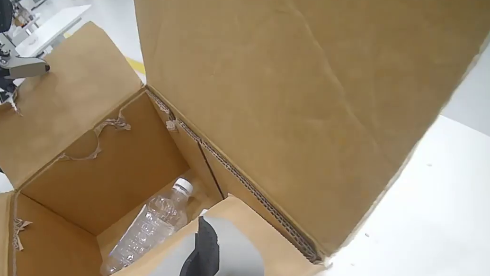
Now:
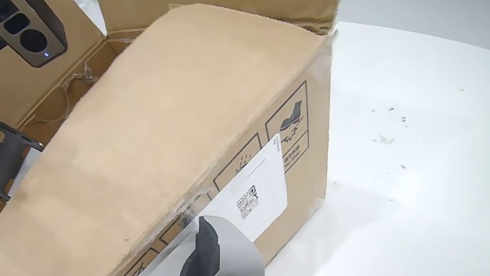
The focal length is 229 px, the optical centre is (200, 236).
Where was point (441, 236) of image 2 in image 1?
out of view
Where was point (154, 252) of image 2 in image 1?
out of view
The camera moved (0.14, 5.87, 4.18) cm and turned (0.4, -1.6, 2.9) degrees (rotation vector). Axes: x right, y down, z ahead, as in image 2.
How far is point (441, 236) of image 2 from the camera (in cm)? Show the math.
Match in image 1: out of view, so can't triangulate
Depth: about 17.6 cm
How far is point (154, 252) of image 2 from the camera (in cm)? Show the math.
Match in image 1: out of view, so can't triangulate
Depth: about 11.8 cm
